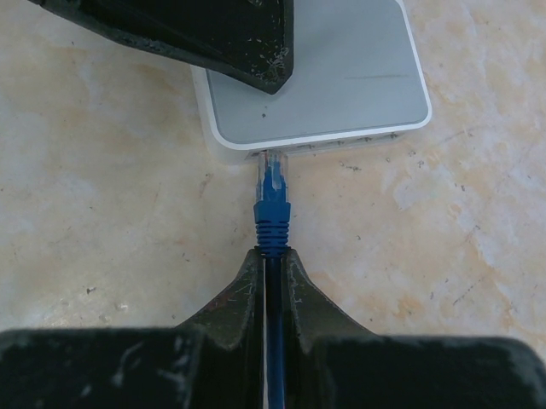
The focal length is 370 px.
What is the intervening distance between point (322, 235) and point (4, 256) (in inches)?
4.89

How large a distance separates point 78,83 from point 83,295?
8.4cm

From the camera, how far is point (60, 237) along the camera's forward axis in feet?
0.461

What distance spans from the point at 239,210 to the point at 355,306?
0.223 ft

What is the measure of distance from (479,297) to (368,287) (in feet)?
0.211

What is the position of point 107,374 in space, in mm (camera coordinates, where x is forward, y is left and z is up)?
(32, 14, -15)

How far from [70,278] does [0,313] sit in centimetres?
2.4

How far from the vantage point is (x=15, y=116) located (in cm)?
14.4

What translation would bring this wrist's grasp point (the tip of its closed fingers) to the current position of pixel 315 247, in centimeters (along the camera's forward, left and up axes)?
(1.7, -1.8, 0.2)

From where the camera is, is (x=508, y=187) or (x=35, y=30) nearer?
(x=35, y=30)

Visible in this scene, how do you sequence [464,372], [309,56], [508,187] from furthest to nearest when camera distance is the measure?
1. [508,187]
2. [309,56]
3. [464,372]

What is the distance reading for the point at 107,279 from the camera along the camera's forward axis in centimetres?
14.2

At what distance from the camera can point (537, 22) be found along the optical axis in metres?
0.231

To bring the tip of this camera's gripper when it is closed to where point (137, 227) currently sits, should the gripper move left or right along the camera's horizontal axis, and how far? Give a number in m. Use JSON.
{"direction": "left", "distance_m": 0.055}

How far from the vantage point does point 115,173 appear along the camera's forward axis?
14.9 centimetres

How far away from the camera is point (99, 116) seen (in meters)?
0.152

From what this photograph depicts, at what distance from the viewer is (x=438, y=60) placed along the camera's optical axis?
0.203 meters

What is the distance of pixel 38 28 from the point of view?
15.1cm

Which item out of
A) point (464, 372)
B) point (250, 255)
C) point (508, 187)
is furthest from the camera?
point (508, 187)

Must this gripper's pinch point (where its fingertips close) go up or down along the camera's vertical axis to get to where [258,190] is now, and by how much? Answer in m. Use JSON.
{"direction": "up", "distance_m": 0.027}

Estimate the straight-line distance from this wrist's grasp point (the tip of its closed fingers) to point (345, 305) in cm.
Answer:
4.3

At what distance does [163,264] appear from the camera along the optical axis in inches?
5.84

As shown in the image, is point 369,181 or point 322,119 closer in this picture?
point 322,119

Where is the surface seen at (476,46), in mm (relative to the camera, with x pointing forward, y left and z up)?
(213, -121, 94)

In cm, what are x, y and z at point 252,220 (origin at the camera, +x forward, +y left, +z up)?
(16.1, 0.8, -0.7)

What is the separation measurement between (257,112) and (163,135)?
42 mm

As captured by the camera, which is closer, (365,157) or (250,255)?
(250,255)
